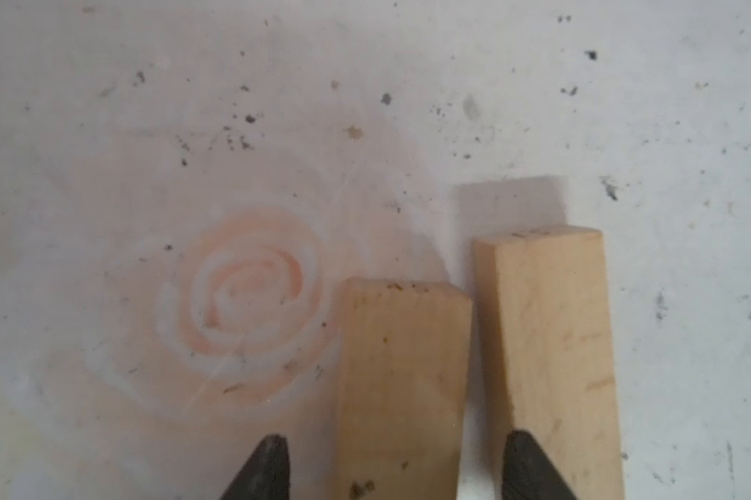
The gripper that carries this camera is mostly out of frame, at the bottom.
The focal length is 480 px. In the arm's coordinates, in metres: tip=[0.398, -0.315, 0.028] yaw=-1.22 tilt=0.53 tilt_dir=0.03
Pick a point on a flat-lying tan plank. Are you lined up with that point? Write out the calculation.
Flat-lying tan plank: at (404, 324)
Where the gripper would land: (395, 468)
Error right in the picture ≈ 0.001 m
Error up in the picture ≈ 0.027 m
Picture right, in the arm's axes = (cos(yaw), sin(yaw)) = (cos(-1.22), sin(-1.22)) = (0.344, -0.939)
Picture up, in the arm's axes = (-sin(yaw), cos(yaw)) = (0.939, 0.344)
Move = error right × picture right + error up × picture up = 0.001 × (0.344, -0.939) + 0.027 × (0.939, 0.344) = (0.026, 0.008) m
Target = tip + move = (0.398, -0.315) + (0.026, 0.008) = (0.424, -0.307) m
Length of the move = √(0.026² + 0.008²) = 0.027 m
Lined up (within 0.02 m)? 0.027 ≥ 0.02, so no
